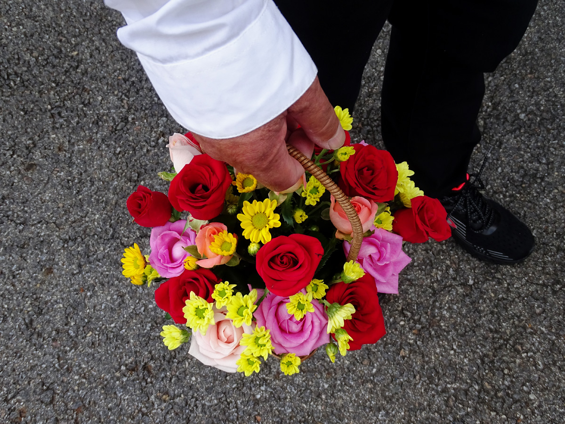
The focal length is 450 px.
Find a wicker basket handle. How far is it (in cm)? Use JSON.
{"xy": [337, 197], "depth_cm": 35.1}
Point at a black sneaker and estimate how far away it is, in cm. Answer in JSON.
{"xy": [486, 225], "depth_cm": 65.6}
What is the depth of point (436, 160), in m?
0.557
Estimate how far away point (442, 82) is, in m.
0.481
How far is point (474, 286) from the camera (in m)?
0.657
